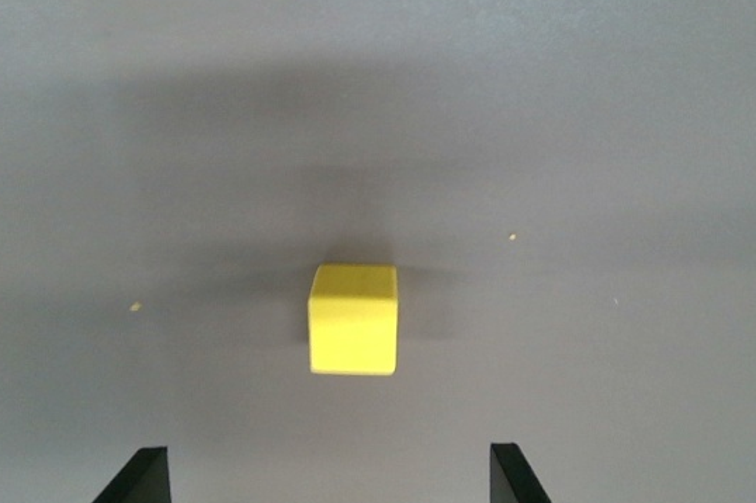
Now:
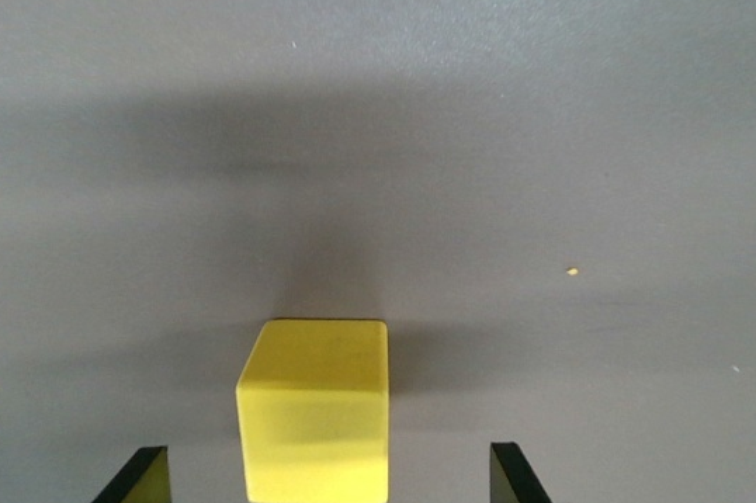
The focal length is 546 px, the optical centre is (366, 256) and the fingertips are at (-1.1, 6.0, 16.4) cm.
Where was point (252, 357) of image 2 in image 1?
[315, 283]
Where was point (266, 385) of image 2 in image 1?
[326, 297]
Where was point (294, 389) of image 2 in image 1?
[342, 300]
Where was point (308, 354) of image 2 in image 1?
[349, 282]
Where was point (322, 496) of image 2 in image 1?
[355, 366]
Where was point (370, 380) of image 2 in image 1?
[387, 295]
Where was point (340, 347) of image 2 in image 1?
[368, 278]
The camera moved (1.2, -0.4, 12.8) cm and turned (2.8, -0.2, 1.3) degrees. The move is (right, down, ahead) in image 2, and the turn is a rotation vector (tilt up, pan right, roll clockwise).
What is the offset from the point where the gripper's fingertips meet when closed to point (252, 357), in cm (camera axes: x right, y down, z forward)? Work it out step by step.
Same point in image 1: (315, 283)
Lens distortion: small
Corrected for the turn = (315, 283) rotated by (-2.8, 0.2, -1.3) degrees = (318, 311)
Shift in x = 318 - 252 = 66 px
Pixels from centre = 318 - 366 = -48 px
Depth = (focal length * move right - pixels from centre * move ahead) / shift = (546 * 1.2 - (-48) * 12.8) / 66 = (655.2 - (-614.4)) / 66 = 1269.6 / 66 = 19.2 cm
Right of the camera = (x - centre x) * depth / focal length = (252 - 366) * 19.2 / 546 = -4.0 cm
Down from the camera = (y - centre y) * depth / focal length = (357 - 256) * 19.2 / 546 = 3.6 cm
From the fingertips = (right, down, depth) - fingertips = (-4.0, 3.6, 19.2) - (-1.1, 6.0, 16.4) = (-2.9, -2.4, 2.8) cm
Would the fingertips close on that exact spot? no
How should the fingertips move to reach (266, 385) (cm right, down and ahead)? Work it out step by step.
Same point in image 1: (326, 297)
Lens distortion: small
Corrected for the turn = (326, 297) rotated by (-2.8, 0.2, -1.3) degrees = (329, 325)
Shift in x = 329 - 266 = 63 px
Pixels from centre = 329 - 366 = -37 px
Depth = (focal length * move right - pixels from centre * move ahead) / shift = (546 * 1.2 - (-37) * 12.8) / 63 = (655.2 - (-473.6)) / 63 = 1128.8 / 63 = 17.9 cm
Right of the camera = (x - centre x) * depth / focal length = (266 - 366) * 17.9 / 546 = -3.3 cm
Down from the camera = (y - centre y) * depth / focal length = (385 - 256) * 17.9 / 546 = 4.2 cm
From the fingertips = (right, down, depth) - fingertips = (-3.3, 4.2, 17.9) - (-1.1, 6.0, 16.4) = (-2.2, -1.8, 1.5) cm
Would the fingertips close on that exact spot? no
